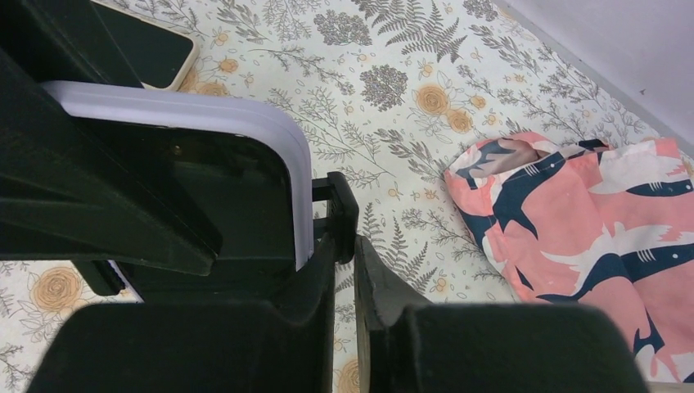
| the spot at (649,126) camera depth | 453 millimetres. |
| the spot at (554,102) camera depth | 443 millimetres. |
| the spot at (182,164) camera depth | 89 millimetres. |
